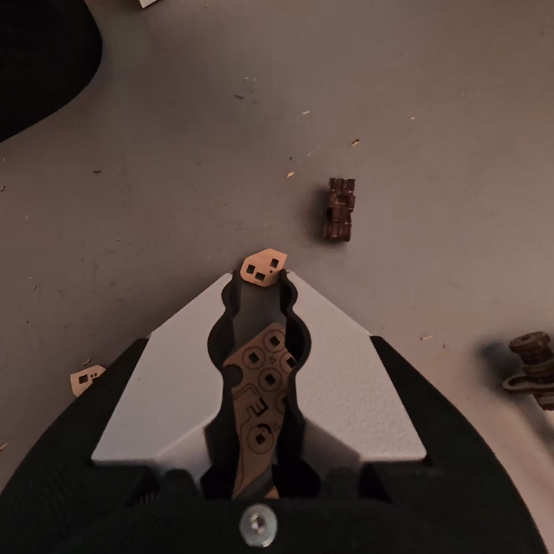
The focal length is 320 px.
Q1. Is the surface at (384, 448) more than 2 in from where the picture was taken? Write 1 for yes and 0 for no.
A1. 1

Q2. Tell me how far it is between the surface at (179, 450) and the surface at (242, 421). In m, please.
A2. 0.079 m

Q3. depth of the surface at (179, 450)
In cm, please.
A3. 6.2 cm

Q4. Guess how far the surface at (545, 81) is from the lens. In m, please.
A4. 0.180 m

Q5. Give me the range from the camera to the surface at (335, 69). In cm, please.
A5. 19.4 cm

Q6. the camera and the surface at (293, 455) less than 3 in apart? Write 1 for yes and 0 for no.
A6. 0

